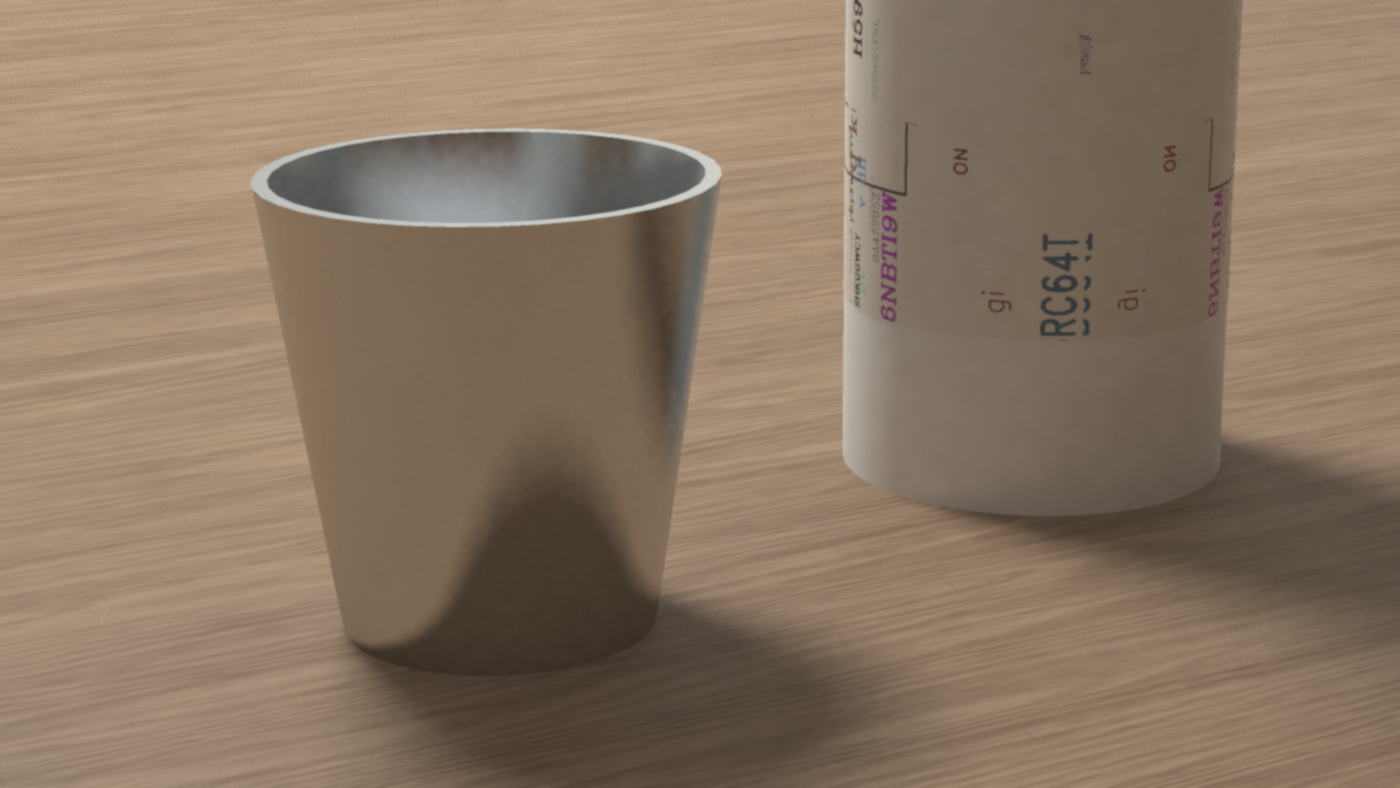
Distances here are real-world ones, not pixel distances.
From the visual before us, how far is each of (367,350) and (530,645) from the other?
66 mm

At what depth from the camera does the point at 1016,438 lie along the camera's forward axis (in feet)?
2.01

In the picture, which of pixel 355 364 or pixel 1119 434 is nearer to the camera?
pixel 355 364

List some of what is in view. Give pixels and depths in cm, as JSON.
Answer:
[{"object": "cup", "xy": [492, 381], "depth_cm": 50.4}]

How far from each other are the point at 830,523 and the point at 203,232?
13.37 inches

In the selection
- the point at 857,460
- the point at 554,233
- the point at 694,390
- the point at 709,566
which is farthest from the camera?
the point at 694,390

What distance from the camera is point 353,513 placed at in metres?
0.53

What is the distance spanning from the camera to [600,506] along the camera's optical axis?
1.715 ft

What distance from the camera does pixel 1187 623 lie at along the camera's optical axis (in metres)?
0.55

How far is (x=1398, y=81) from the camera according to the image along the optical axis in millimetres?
1129

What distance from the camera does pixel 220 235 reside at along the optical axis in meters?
0.88

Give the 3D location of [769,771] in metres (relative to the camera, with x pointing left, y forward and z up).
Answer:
(-0.012, 0.487, -0.066)

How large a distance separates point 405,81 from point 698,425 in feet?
1.62

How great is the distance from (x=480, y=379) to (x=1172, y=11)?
0.598ft

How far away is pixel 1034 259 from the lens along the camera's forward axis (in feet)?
1.97

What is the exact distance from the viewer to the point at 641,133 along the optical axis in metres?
1.04

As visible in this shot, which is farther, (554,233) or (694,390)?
(694,390)

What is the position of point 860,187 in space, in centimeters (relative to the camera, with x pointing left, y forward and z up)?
(-3.6, 62.5, 4.6)
